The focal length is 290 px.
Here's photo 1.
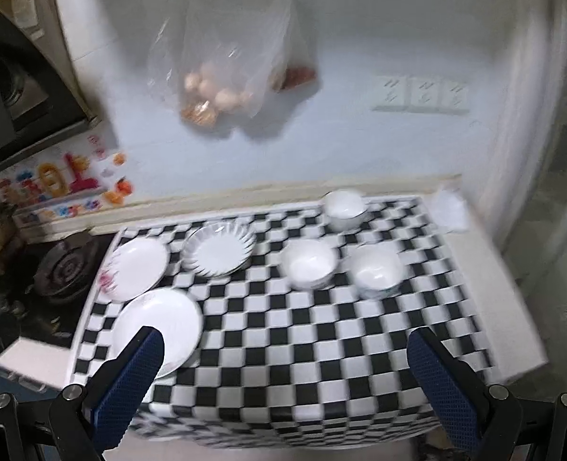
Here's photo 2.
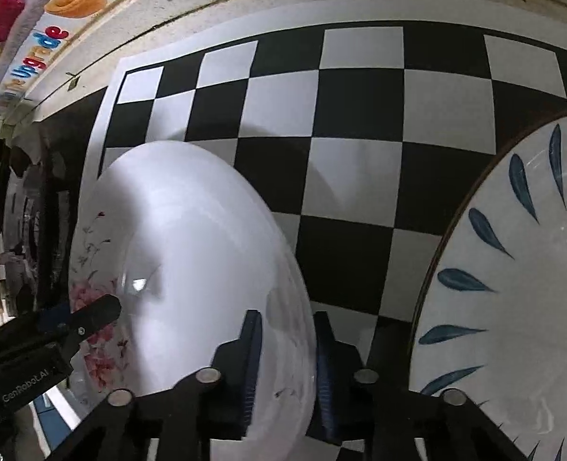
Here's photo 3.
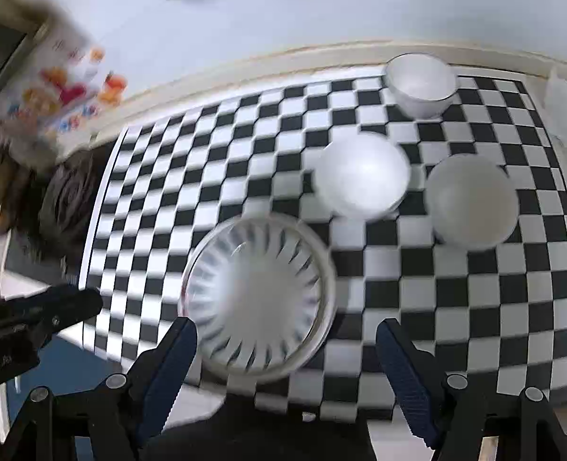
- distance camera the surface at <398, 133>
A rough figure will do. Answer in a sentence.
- The camera is 39 cm from the surface at <398, 133>.
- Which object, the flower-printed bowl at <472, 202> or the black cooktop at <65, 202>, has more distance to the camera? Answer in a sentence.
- The black cooktop is farther.
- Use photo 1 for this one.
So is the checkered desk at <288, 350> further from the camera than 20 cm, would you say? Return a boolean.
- True
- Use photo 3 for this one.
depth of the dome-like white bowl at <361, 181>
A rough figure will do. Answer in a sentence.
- I'd say 37 cm.
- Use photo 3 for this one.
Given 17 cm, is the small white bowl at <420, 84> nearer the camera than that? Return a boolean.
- False
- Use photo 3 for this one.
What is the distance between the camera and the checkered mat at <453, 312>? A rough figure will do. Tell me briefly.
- 29 cm from the camera.
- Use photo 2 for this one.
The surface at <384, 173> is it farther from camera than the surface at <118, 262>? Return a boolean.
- False
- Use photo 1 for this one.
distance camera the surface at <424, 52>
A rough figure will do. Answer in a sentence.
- I'd say 52 cm.
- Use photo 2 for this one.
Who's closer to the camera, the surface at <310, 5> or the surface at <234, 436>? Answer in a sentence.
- The surface at <234, 436> is in front.
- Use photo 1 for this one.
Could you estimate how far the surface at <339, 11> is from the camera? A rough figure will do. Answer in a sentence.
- The camera is 47 cm from the surface at <339, 11>.
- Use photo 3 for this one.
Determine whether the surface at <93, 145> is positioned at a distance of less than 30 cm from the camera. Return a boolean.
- False
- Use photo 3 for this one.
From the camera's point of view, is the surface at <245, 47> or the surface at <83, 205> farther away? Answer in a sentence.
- My answer is the surface at <83, 205>.
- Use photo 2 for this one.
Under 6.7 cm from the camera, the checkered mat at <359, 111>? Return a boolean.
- False
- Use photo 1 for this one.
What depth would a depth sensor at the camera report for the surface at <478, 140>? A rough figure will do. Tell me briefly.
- About 65 cm.
